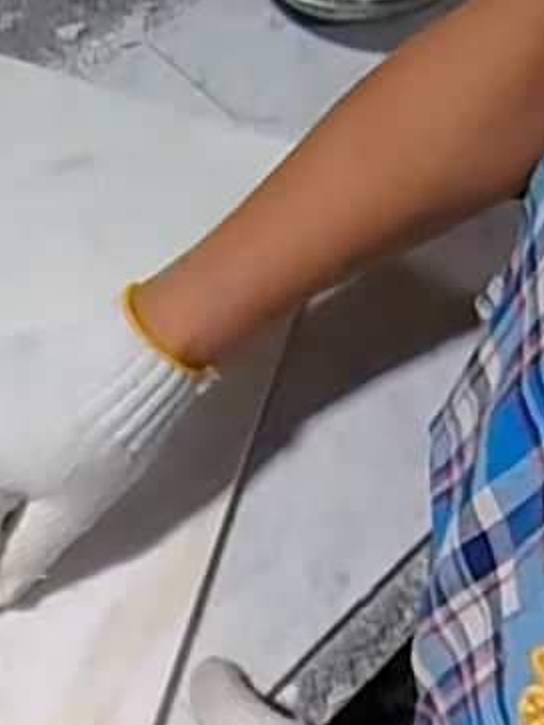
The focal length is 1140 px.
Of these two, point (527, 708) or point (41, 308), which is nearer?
point (527, 708)

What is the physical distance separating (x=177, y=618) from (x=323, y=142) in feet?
0.68

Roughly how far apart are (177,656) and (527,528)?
0.24 meters

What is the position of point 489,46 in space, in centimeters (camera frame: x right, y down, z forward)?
(8.2, -12.0, 42.1)

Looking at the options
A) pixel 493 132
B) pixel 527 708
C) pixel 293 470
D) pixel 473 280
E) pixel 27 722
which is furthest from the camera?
pixel 473 280

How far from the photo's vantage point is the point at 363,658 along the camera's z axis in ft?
1.65

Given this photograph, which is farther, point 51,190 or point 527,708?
point 51,190

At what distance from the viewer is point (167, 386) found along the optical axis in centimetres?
43.9

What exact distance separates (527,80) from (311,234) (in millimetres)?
101

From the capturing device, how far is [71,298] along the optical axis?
0.54m

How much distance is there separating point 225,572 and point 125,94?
0.27 metres

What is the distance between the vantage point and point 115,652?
1.583 feet

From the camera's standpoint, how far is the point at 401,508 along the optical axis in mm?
514

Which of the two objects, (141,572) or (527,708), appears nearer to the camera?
(527,708)

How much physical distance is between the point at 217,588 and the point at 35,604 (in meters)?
0.07

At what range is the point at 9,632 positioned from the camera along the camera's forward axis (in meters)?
0.48

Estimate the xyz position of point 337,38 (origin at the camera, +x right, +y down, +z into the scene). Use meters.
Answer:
(0.037, -0.184, 0.630)

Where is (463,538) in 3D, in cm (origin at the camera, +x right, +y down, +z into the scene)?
(5.1, 4.6, 31.1)

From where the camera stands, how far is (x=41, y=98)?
59.6 cm

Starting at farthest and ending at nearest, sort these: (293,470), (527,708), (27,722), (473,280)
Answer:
(473,280) → (293,470) → (27,722) → (527,708)

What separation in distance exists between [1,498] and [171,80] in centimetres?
28.0

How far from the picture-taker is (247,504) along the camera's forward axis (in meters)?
0.51

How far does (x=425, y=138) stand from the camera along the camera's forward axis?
1.400 feet
